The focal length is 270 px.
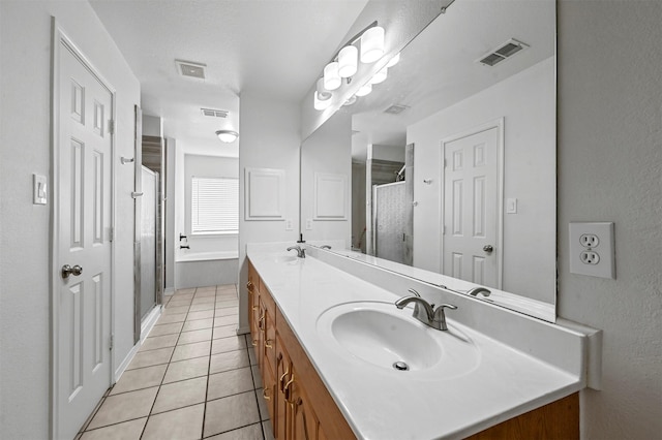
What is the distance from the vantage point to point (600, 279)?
0.59 m

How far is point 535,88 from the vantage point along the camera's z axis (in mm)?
746

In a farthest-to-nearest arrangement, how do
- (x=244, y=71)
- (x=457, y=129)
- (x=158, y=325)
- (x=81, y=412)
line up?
1. (x=158, y=325)
2. (x=244, y=71)
3. (x=81, y=412)
4. (x=457, y=129)

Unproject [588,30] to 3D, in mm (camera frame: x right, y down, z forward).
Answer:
(579, -427, 612)

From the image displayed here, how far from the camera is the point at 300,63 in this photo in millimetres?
2223

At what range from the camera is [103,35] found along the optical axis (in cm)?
178

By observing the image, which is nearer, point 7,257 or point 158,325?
point 7,257

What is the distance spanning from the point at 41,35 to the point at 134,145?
121cm

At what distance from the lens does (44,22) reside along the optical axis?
117 cm

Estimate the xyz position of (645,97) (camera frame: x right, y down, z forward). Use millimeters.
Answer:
(611, -238, 528)

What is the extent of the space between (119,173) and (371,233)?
73.3 inches

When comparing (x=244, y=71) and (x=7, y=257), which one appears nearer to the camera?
(x=7, y=257)

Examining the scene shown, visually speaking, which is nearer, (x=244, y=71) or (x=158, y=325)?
(x=244, y=71)

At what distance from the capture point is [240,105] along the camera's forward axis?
2.70 meters

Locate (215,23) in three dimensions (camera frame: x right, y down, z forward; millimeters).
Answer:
(-748, -1279, 1765)

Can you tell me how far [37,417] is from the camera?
3.67ft

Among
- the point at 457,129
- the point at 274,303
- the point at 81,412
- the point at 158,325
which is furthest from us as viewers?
the point at 158,325

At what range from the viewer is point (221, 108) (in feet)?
10.3

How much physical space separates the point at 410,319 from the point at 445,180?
0.54 meters

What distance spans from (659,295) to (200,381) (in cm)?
232

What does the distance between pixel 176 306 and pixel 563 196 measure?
406cm

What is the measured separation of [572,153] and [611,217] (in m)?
0.17

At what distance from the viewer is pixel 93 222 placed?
163cm
